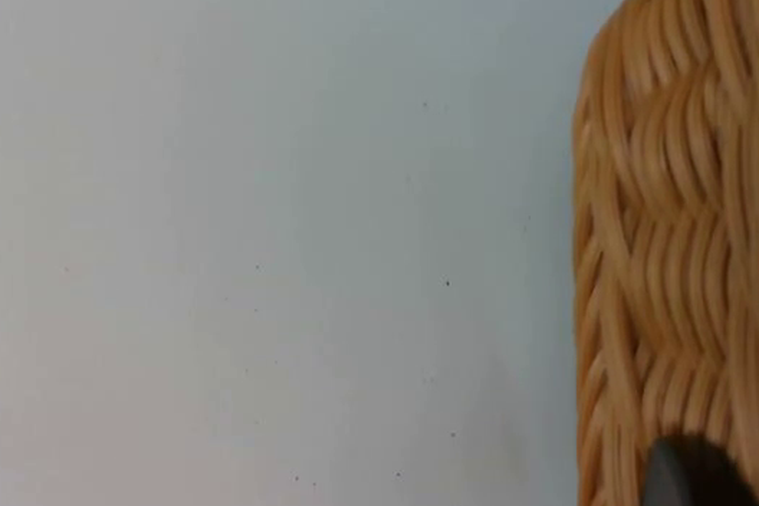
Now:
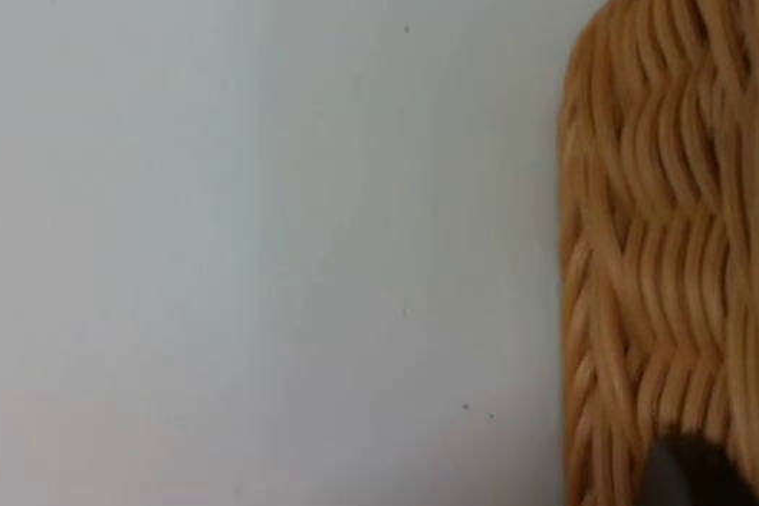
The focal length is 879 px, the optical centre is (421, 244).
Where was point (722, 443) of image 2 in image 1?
on the gripper
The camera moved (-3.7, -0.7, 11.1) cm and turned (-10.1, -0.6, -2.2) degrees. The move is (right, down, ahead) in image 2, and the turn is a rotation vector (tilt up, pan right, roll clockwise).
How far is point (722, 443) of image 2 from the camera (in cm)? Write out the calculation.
In image 1: it moves with the camera, so can't triangulate
Estimated depth ~ 10.5 cm
